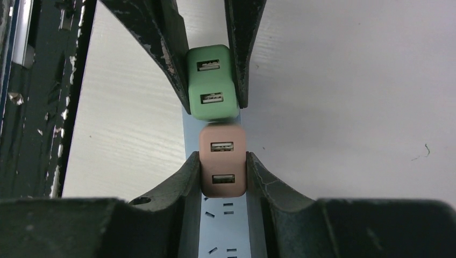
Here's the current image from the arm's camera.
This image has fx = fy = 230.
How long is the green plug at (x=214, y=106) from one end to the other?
Approximately 0.041 meters.
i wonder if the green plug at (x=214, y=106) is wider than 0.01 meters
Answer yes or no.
yes
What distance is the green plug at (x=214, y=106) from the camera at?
It's about 0.126 meters away.
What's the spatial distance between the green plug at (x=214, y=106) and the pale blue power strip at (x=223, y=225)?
Close to 0.092 meters.
